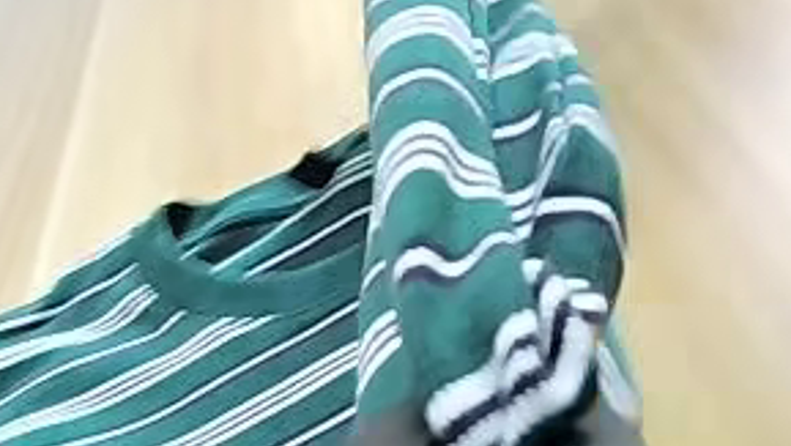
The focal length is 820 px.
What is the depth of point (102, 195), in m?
0.359
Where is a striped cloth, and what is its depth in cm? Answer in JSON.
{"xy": [496, 203], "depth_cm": 10.1}
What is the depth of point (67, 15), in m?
0.541
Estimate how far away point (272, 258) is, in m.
0.256
